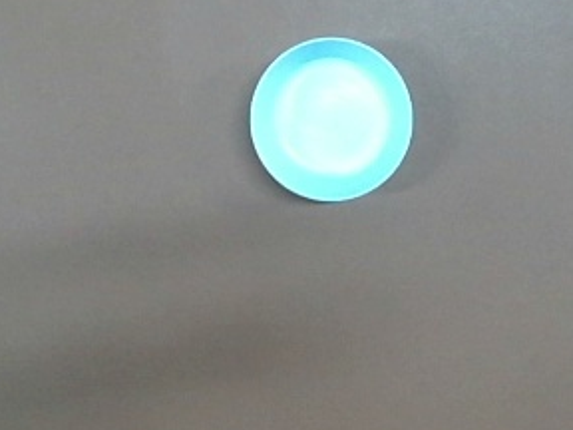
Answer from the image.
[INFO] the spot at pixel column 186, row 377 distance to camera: 0.652 m
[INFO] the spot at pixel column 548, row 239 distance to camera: 0.611 m
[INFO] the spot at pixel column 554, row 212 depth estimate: 0.607 m
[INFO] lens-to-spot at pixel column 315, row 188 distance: 0.601 m
